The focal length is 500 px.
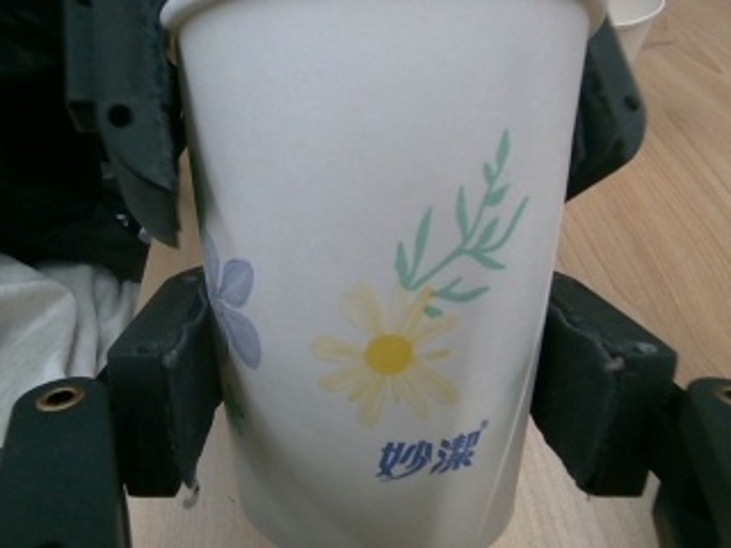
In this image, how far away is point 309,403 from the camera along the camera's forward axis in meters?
0.070

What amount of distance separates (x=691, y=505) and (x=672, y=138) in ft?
1.078

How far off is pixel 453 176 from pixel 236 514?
0.186 meters

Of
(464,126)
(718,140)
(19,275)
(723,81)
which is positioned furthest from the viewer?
(723,81)

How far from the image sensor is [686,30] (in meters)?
0.413

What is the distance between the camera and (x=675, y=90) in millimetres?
362

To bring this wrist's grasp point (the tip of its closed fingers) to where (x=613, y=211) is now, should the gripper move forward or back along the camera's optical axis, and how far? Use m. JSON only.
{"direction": "forward", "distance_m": 0.177}

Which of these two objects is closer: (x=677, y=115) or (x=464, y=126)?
(x=464, y=126)

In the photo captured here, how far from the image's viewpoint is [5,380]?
0.200 m

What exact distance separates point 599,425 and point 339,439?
0.116 feet

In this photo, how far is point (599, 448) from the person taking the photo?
70 millimetres

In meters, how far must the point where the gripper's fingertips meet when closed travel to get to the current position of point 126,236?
0.272

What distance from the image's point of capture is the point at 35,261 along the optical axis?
0.307 meters

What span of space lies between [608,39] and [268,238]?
95 millimetres

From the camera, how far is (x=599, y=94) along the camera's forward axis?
0.112 metres

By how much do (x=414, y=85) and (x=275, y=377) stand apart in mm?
43

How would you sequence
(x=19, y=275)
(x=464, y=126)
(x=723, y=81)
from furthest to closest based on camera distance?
(x=723, y=81)
(x=19, y=275)
(x=464, y=126)

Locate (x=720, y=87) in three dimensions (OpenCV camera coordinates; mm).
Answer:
(242, -128, 358)

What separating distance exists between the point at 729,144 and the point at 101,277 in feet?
1.322

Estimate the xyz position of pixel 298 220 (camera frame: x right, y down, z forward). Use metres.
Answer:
(-0.009, -0.007, 0.063)

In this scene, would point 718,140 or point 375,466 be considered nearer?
point 375,466

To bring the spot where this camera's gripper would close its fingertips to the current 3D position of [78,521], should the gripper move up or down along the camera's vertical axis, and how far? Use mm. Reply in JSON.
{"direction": "down", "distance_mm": 16}

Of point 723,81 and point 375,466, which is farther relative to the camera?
point 723,81

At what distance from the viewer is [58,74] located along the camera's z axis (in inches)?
10.48

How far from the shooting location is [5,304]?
221mm

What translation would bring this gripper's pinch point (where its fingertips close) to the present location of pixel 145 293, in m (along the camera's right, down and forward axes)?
(-0.128, 0.005, 0.168)

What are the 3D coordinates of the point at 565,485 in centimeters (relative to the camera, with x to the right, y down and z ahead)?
(7.7, 8.2, 19.7)
